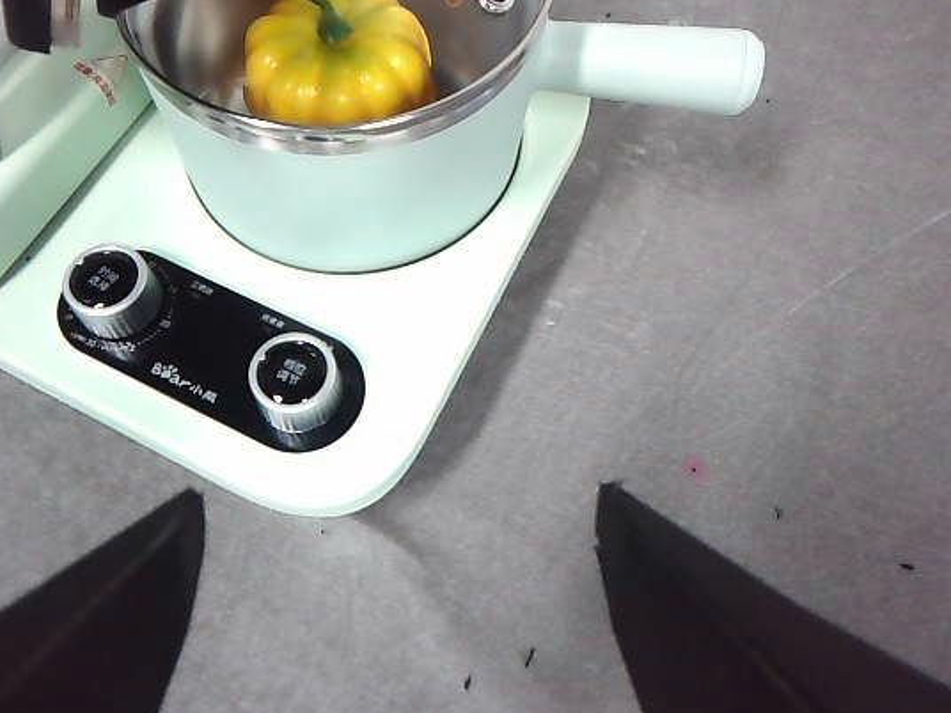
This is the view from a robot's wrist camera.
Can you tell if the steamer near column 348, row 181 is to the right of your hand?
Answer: No
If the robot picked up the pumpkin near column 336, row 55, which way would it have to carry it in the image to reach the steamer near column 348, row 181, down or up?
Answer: down
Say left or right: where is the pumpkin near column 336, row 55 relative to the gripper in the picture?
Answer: left
